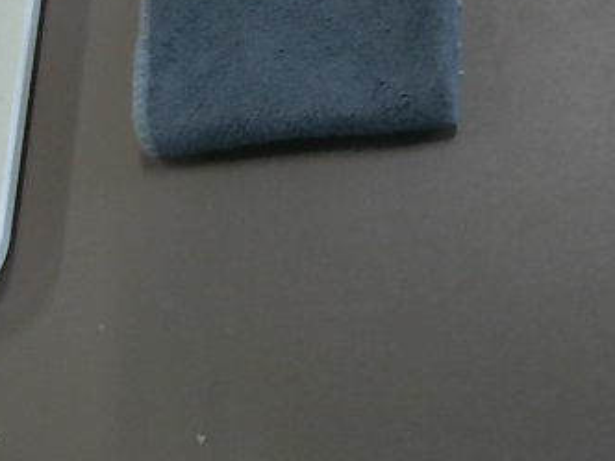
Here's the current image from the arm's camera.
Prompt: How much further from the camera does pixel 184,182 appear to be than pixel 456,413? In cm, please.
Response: approximately 5.8 cm

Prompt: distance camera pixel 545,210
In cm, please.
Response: approximately 29.9 cm

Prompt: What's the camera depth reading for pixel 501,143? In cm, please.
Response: approximately 31.2 cm

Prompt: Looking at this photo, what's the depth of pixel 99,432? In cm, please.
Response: approximately 31.3 cm

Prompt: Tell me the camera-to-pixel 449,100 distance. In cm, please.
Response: approximately 31.1 cm

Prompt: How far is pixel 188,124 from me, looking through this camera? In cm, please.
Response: approximately 33.4 cm

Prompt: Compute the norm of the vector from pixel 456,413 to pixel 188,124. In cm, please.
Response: approximately 14.9 cm

